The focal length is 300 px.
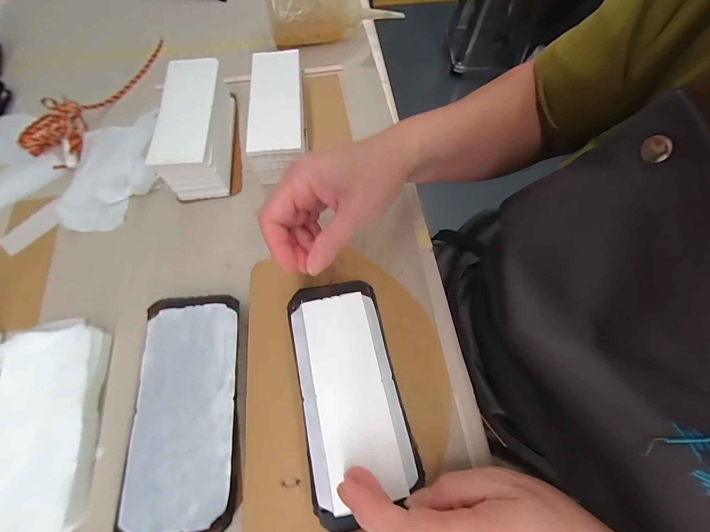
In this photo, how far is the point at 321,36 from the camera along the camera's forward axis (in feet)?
1.353

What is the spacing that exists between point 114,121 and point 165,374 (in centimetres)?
33.4

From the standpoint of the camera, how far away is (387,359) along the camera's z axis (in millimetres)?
239

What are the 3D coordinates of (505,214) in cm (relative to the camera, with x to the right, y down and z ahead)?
(13.0, -4.5, 25.8)

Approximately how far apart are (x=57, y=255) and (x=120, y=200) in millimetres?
76

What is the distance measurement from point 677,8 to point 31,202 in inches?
21.49

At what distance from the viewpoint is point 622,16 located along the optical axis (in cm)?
18.7

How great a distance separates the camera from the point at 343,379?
229 millimetres

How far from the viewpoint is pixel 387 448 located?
21.3 centimetres

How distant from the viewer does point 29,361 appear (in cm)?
23.8

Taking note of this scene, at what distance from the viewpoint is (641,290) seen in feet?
0.541

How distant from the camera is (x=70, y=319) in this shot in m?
0.263

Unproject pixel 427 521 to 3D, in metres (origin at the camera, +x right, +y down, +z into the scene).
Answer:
(0.038, 0.136, 0.159)

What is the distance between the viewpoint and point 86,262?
0.961 feet

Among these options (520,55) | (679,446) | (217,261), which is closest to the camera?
(679,446)

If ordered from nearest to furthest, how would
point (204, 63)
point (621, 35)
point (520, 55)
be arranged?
point (621, 35) < point (204, 63) < point (520, 55)

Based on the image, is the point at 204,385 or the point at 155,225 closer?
the point at 204,385

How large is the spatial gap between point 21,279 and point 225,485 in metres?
0.287

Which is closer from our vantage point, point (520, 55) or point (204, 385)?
point (204, 385)

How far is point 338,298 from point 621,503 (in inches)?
9.17

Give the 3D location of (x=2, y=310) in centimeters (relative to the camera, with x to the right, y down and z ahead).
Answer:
(-32.4, 4.1, 27.6)

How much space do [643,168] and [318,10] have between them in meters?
0.406

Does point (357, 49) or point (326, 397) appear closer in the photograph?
point (326, 397)
